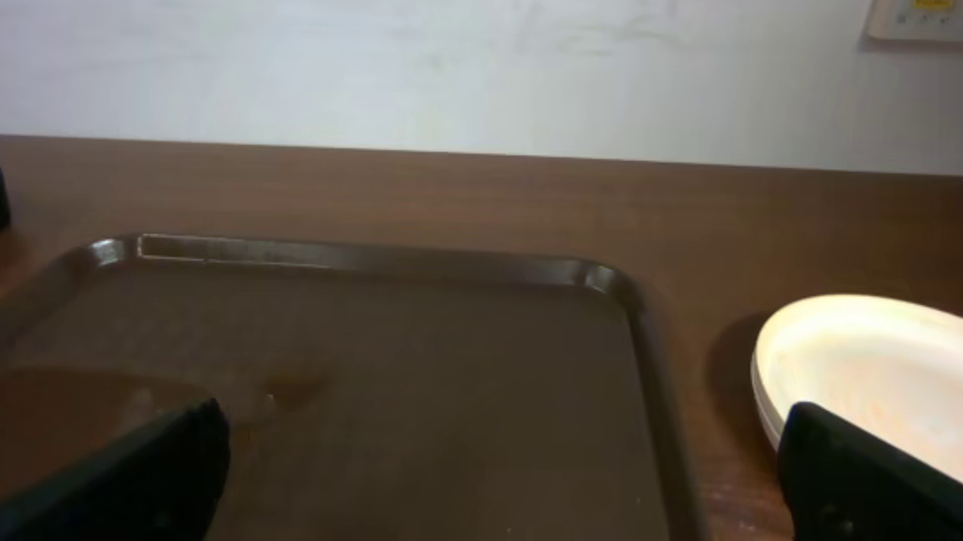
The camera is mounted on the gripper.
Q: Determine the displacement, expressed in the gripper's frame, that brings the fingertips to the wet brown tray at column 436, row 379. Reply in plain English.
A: The hand-frame displacement from the fingertips to the wet brown tray at column 436, row 379 is 3.8 centimetres left, 15.3 centimetres down and 19.3 centimetres forward.
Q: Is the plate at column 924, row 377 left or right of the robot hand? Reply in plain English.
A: To grasp the plate at column 924, row 377, the jaws have to slide right.
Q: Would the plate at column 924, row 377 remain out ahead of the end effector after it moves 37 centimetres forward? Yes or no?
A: no
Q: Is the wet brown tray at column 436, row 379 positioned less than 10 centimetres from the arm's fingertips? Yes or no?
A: no
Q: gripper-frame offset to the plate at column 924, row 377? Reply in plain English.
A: The fingertips will meet the plate at column 924, row 377 after a gripper-frame move of 25.2 centimetres right, 15.9 centimetres down and 20.3 centimetres forward.
